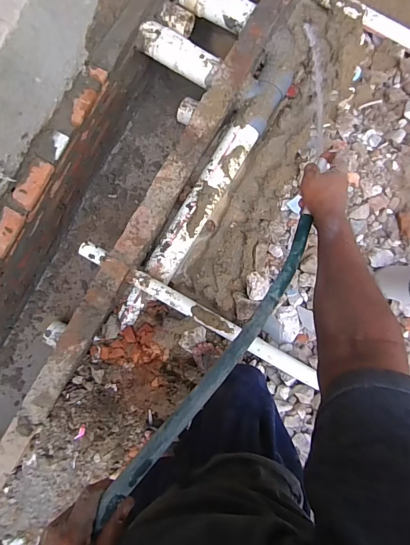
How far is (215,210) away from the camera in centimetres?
142.2

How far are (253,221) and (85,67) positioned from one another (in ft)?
2.720

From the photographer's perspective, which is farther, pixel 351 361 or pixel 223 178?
pixel 223 178

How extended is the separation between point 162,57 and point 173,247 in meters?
0.728

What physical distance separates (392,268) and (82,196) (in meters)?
1.360

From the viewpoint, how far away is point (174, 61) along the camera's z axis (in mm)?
1382

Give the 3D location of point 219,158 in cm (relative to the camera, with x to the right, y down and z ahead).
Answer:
(5.6, -43.3, 137.0)

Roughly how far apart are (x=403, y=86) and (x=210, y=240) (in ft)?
3.018

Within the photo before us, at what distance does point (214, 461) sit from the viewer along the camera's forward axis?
565mm

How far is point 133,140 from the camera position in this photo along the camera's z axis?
1784mm

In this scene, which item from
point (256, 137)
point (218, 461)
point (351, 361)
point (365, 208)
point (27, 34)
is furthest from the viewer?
point (256, 137)

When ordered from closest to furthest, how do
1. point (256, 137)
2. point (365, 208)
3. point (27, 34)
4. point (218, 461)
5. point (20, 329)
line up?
point (218, 461), point (27, 34), point (365, 208), point (256, 137), point (20, 329)

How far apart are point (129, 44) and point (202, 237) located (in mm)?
779

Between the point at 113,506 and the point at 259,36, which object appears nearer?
the point at 113,506

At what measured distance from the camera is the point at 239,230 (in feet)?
4.447

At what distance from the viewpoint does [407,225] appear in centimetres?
124.0

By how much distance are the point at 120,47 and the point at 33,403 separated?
1345 millimetres

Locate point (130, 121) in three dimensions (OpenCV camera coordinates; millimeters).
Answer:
(-363, -736, 1754)

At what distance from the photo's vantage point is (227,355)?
44.2cm

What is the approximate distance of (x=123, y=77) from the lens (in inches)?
57.75

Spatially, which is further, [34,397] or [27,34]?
[34,397]

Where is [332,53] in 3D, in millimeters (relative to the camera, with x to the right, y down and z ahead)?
(484, -834, 1367)

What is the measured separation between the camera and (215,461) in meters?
0.565
